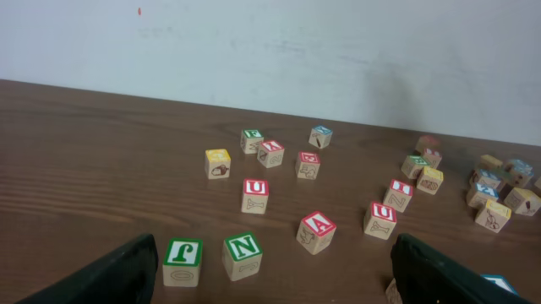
Query: To bring the green-edged block @ [184, 248] to the middle of the view, should the image content be dragged right or left?
Result: Right
Query: Gust hitting the green-edged block @ [184, 248] on its outward-facing side: would it move right or left in the photo?
Result: Right
